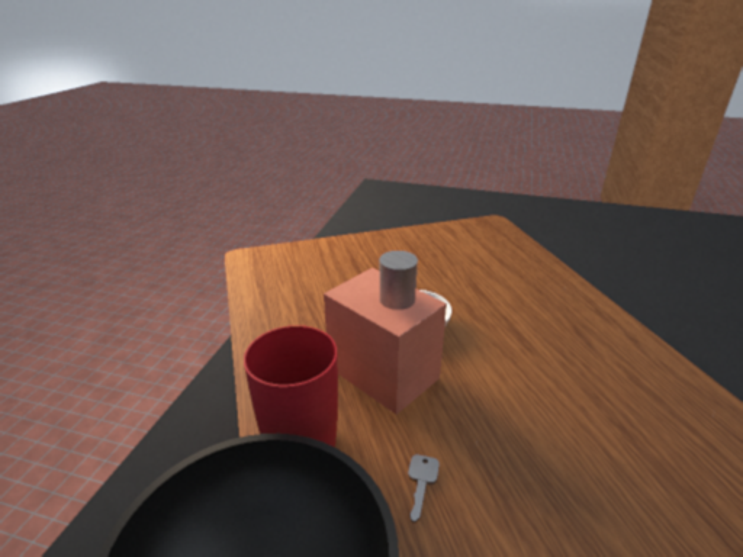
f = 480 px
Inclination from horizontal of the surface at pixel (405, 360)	90°
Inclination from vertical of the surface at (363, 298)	90°
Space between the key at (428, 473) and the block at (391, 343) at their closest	0.04 m
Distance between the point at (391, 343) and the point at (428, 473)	0.09 m
